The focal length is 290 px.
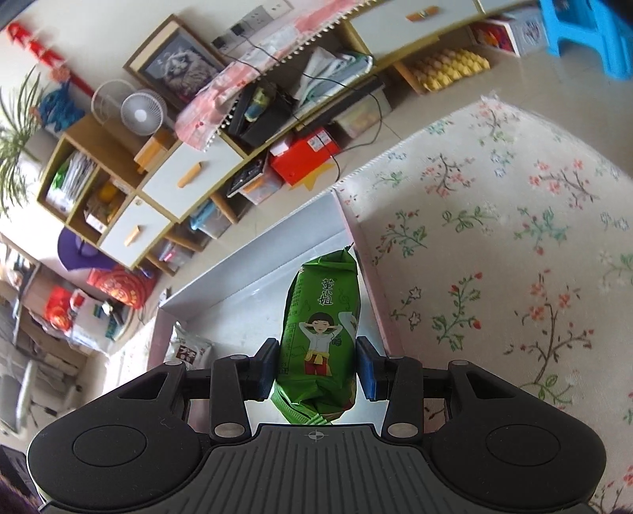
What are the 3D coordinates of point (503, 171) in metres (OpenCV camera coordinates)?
(0.153, -0.084, 0.198)

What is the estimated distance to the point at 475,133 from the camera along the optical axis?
234mm

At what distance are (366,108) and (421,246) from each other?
870 mm

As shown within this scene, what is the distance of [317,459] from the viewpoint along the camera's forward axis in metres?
0.05

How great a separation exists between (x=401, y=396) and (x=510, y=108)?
305 millimetres

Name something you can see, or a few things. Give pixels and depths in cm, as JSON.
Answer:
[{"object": "green snack packet", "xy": [323, 316], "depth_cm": 12.6}, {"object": "white packet", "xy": [188, 348], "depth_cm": 26.9}]

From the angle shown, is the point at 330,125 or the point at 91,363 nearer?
the point at 330,125

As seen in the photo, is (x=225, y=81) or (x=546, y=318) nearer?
(x=546, y=318)

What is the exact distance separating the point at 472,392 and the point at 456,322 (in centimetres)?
11.3

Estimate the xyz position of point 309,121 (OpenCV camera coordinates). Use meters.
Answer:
(-0.024, -0.498, 0.880)

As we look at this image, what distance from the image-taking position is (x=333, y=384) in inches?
4.35

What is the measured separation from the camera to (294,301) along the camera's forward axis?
13.1cm

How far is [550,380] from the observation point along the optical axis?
0.380 ft

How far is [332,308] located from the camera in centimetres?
12.8

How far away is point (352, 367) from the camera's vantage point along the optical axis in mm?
117

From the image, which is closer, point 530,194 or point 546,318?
point 546,318

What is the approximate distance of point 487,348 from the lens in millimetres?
149

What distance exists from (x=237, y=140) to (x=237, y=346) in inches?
32.92
